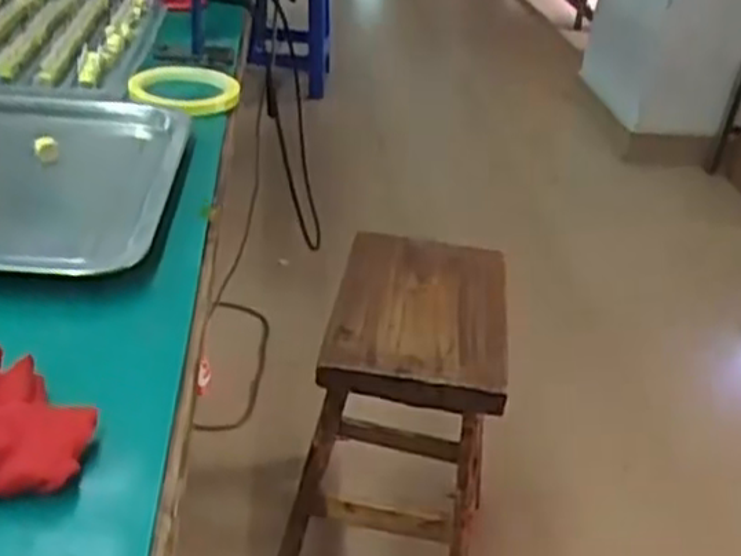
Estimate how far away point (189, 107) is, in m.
0.793
